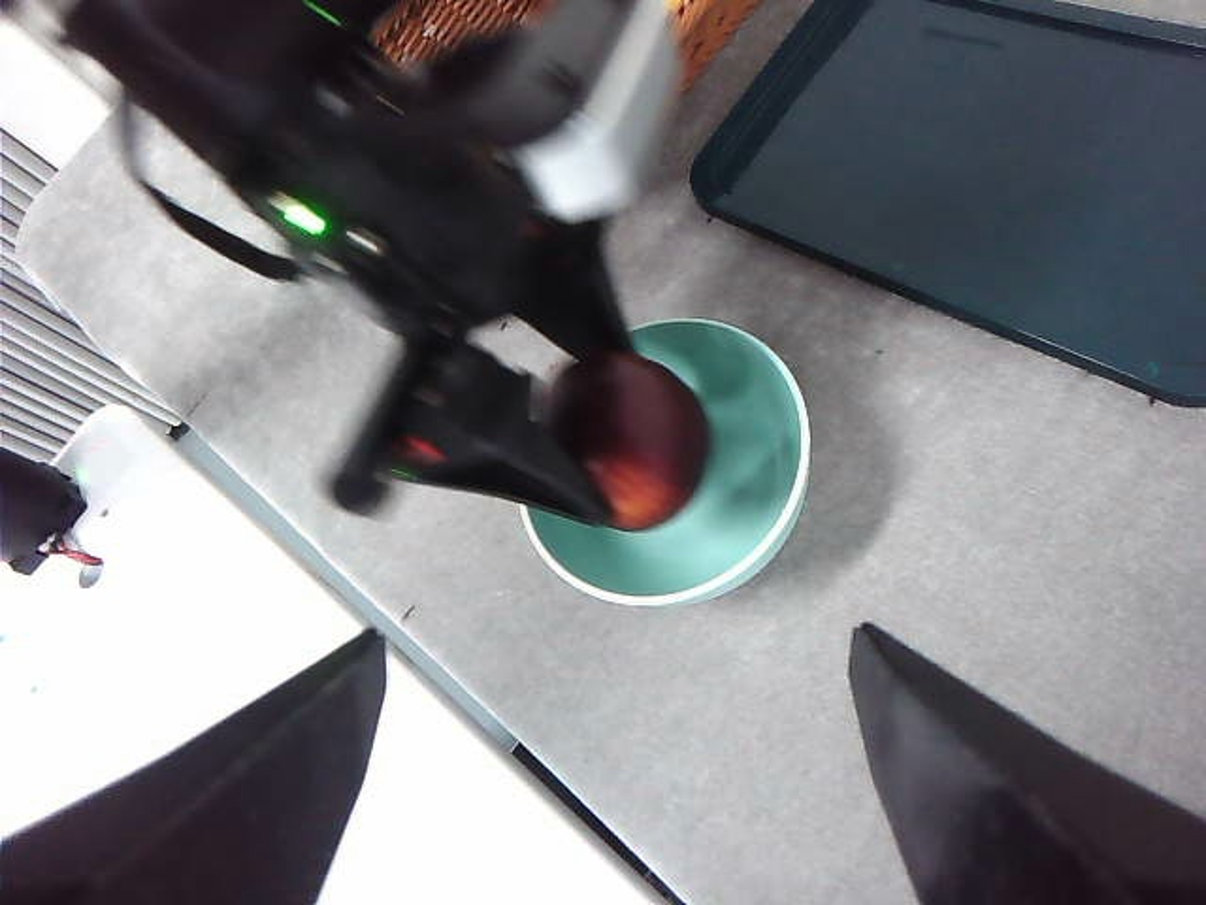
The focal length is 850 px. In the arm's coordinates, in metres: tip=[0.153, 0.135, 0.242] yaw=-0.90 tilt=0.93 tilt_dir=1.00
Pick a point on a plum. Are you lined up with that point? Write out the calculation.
Plum: at (632, 436)
Going straight down, the gripper lands at: (866, 806)
Error right in the image ≈ -0.041 m
Error up in the image ≈ 0.098 m
Image right, in the arm's axes = (cos(yaw), sin(yaw)) = (cos(-0.90), sin(-0.90)) = (0.622, -0.783)
Image up, in the arm's axes = (-sin(yaw), cos(yaw)) = (0.783, 0.622)
Move = error right × image right + error up × image up = -0.041 × (0.622, -0.783) + 0.098 × (0.783, 0.622) = (0.051, 0.093) m
New position = tip + move = (0.153, 0.135) + (0.051, 0.093) = (0.204, 0.228) m
Distance to move = √(0.051² + 0.093²) = 0.106 m
Lined up (within 0.02 m)? 0.106 ≥ 0.02, so no
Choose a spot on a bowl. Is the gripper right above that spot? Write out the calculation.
Bowl: at (745, 510)
Going straight down, the gripper lands at: (866, 806)
Error right in the image ≈ -0.031 m
Error up in the image ≈ 0.111 m
Image right, in the arm's axes = (cos(yaw), sin(yaw)) = (cos(-0.90), sin(-0.90)) = (0.622, -0.783)
Image up, in the arm's axes = (-sin(yaw), cos(yaw)) = (0.783, 0.622)
Move = error right × image right + error up × image up = -0.031 × (0.622, -0.783) + 0.111 × (0.783, 0.622) = (0.068, 0.093) m
New position = tip + move = (0.153, 0.135) + (0.068, 0.093) = (0.221, 0.228) m
Distance to move = √(0.068² + 0.093²) = 0.115 m
Lined up (within 0.02 m)? 0.115 ≥ 0.02, so no
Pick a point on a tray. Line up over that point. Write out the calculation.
Tray: at (978, 170)
Going straight down, the gripper lands at: (866, 806)
Error right in the image ≈ 0.085 m
Error up in the image ≈ 0.259 m
Image right, in the arm's axes = (cos(yaw), sin(yaw)) = (cos(-0.90), sin(-0.90)) = (0.622, -0.783)
Image up, in the arm's axes = (-sin(yaw), cos(yaw)) = (0.783, 0.622)
Move = error right × image right + error up × image up = 0.085 × (0.622, -0.783) + 0.259 × (0.783, 0.622) = (0.256, 0.095) m
New position = tip + move = (0.153, 0.135) + (0.256, 0.095) = (0.409, 0.230) m
Distance to move = √(0.256² + 0.095²) = 0.273 m
Lined up to begin with (within 0.02 m)? 0.273 ≥ 0.02, so no
